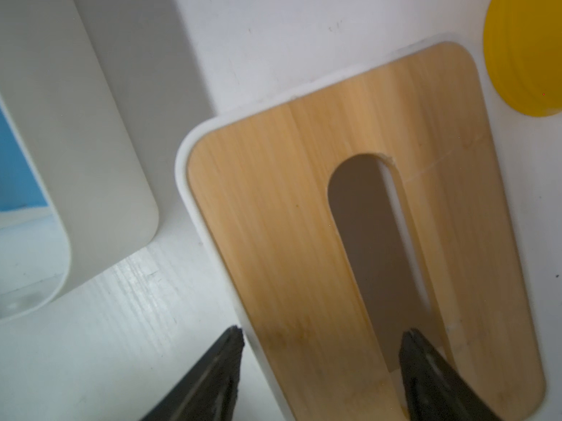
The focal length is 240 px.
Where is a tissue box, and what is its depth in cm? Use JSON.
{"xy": [288, 213], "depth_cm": 8.7}
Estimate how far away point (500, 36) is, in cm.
14.4
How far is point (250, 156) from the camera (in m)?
0.083
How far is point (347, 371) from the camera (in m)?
0.099
